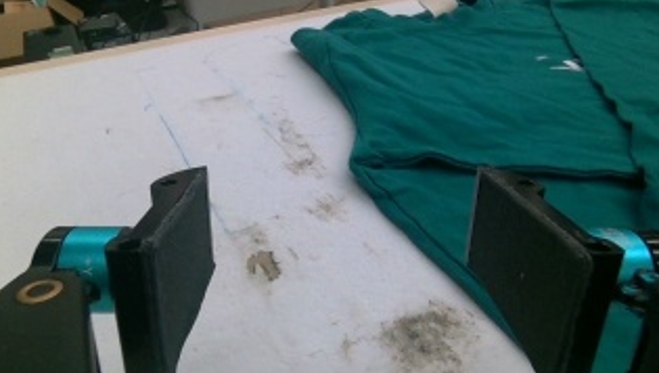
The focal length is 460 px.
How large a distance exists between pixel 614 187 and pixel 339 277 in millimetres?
134

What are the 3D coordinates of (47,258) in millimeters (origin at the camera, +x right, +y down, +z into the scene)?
(-50, 13, 77)

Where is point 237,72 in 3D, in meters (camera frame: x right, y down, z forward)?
(-0.068, -0.083, 0.330)

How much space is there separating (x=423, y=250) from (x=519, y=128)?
0.11m

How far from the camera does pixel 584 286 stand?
0.240ft

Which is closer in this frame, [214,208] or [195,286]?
[195,286]

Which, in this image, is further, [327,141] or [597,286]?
[327,141]

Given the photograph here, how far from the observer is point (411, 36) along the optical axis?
377 millimetres

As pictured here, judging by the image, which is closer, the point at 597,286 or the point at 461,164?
the point at 597,286

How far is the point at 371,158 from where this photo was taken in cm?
22.1

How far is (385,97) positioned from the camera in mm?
262

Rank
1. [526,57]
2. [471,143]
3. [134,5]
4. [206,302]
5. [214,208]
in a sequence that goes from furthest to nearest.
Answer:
[134,5] → [526,57] → [471,143] → [214,208] → [206,302]

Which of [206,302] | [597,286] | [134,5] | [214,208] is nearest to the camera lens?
[597,286]

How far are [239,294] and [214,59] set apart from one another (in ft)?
0.79

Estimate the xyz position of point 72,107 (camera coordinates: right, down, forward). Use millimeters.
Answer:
(-169, -52, 288)

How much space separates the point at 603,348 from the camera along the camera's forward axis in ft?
0.47

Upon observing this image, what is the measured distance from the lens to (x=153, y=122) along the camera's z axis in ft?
0.89

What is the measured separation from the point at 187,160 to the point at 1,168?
0.332 feet

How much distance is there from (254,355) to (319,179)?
0.323 feet

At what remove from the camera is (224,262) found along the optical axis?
176 millimetres

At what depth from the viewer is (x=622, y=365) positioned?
140 millimetres

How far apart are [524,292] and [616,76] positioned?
0.913 ft

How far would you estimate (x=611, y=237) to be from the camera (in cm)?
8.2
